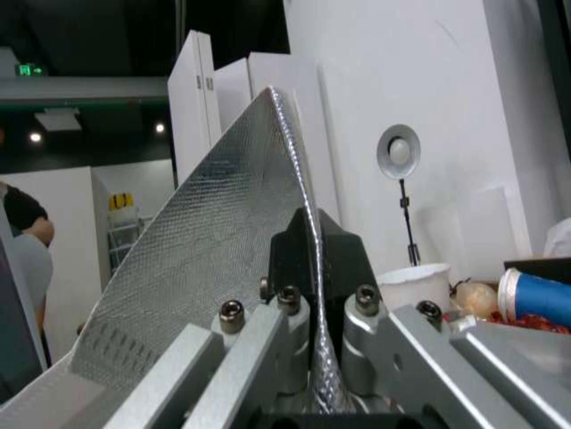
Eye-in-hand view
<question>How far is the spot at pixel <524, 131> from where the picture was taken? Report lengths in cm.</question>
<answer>Roughly 83.9 cm</answer>
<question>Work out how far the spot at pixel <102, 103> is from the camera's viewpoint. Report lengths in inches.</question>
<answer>Roughly 156.2 in</answer>
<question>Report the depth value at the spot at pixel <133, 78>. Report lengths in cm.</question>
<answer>Roughly 401.5 cm</answer>
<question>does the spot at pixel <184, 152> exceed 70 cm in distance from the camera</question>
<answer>Yep</answer>
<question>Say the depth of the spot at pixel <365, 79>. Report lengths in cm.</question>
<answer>Roughly 136.0 cm</answer>
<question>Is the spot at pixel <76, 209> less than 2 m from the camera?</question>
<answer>Nope</answer>
